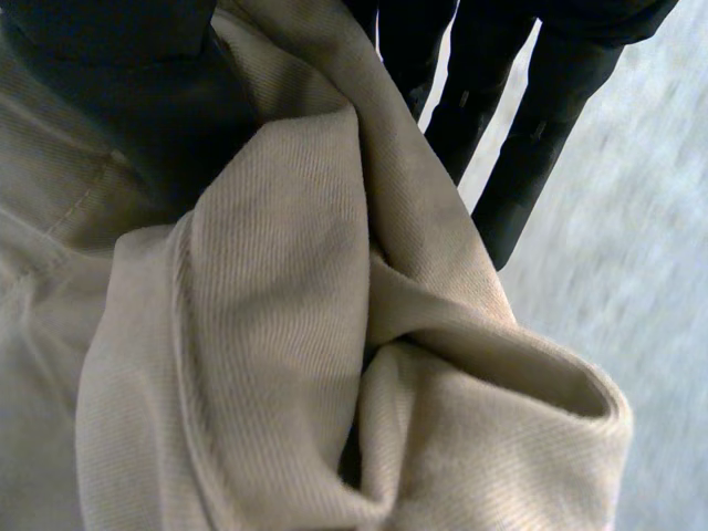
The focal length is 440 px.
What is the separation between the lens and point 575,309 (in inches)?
20.93

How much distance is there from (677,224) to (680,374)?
0.193 m

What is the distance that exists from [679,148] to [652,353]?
27.8 centimetres

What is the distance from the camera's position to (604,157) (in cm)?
56.3

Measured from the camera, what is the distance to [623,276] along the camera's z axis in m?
0.545

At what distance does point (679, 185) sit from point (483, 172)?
27.4 centimetres

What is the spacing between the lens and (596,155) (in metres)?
0.562

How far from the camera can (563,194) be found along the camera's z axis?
1.802 feet

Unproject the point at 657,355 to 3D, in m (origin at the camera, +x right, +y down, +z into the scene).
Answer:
(0.383, 0.117, 0.538)

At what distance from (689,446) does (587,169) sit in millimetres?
362

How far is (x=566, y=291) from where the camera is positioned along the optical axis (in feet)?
1.748

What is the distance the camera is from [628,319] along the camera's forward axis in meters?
0.539

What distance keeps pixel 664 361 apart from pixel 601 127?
308 millimetres

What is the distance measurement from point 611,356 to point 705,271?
0.180 m

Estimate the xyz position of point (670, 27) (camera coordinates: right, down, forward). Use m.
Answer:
(0.447, -0.328, 0.603)

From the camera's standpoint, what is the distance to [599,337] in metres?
0.531

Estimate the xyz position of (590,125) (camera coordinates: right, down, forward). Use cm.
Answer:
(31.4, -17.9, 56.7)

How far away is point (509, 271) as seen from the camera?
529 millimetres
